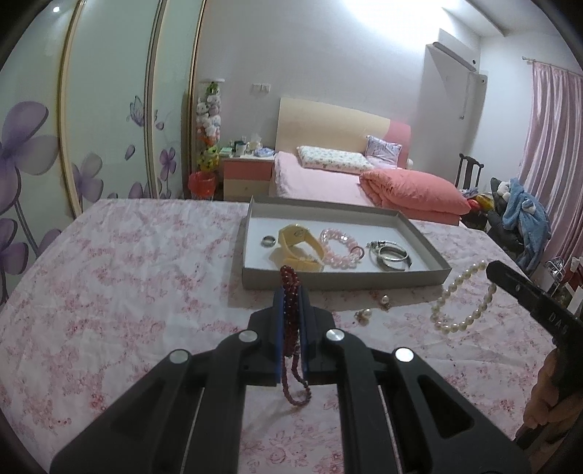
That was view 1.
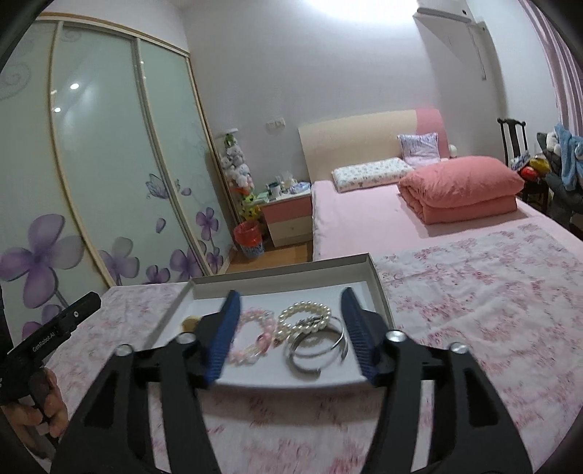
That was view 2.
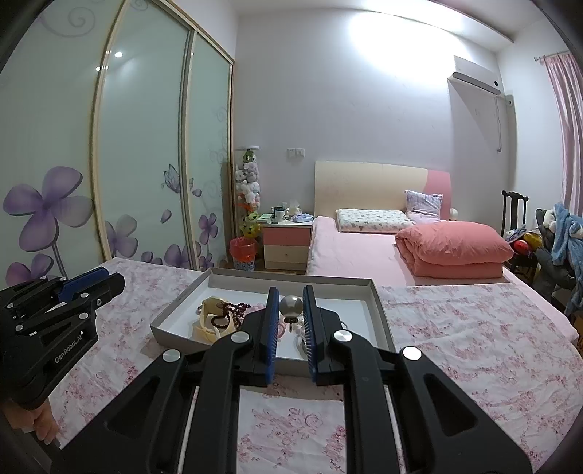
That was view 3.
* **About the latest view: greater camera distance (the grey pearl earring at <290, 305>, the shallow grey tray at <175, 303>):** shallow grey tray
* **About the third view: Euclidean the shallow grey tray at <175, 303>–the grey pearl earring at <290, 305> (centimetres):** 29.2
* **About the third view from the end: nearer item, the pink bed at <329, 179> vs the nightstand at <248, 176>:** pink bed
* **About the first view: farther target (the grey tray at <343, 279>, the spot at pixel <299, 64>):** spot at pixel <299, 64>
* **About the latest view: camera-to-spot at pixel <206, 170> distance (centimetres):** 177.3
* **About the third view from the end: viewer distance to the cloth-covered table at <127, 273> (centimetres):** 24.7
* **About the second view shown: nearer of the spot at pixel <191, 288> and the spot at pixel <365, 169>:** spot at pixel <191, 288>
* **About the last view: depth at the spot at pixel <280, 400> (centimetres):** 19.8
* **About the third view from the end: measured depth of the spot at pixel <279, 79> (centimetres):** 177.1
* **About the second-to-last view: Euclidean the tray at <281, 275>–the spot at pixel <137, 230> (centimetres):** 114.1
